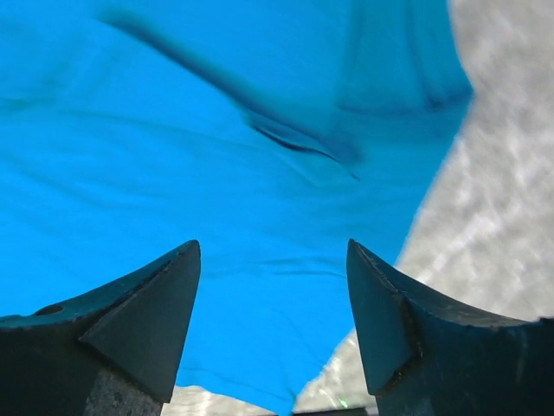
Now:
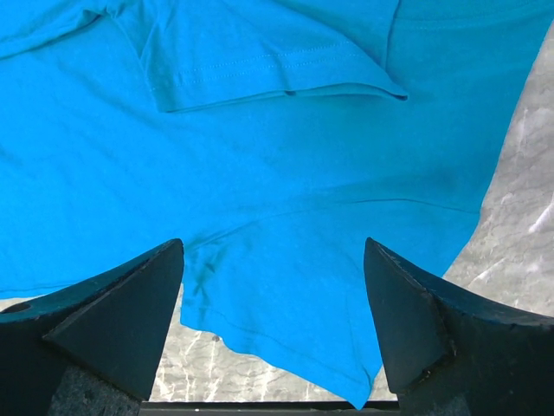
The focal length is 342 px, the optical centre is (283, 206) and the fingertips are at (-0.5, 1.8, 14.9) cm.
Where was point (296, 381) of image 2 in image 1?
[231, 404]
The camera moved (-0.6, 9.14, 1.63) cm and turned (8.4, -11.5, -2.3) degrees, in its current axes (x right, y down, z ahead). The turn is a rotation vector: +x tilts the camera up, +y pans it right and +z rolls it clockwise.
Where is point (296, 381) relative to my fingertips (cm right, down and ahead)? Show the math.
Match in image 1: (231, 404)
Lens distortion: small
With the camera's turn undone = (231, 404) rotated by (-8.4, 11.5, 2.3) degrees = (289, 473)
Disparity in y = 473 - 381 = 92 px
Pixels from centre = 473 - 206 = 267 px
Depth = (focal length * move down - pixels from centre * move ahead) / disparity = (342 * 9.14 - 267 * 1.63) / 92 = (3125.88 - 435.21) / 92 = 2690.67 / 92 = 29.2 cm
Right of the camera = (x - centre x) * depth / focal length = (296 - 283) * 29.2 / 342 = 1.1 cm
Down from the camera = (y - centre y) * depth / focal length = (381 - 206) * 29.2 / 342 = 14.9 cm
From the fingertips = (right, down, depth) - fingertips = (1.1, 14.9, 29.2) - (-0.5, 1.8, 14.9) = (1.6, 13.1, 14.3) cm
Between the fingers? no
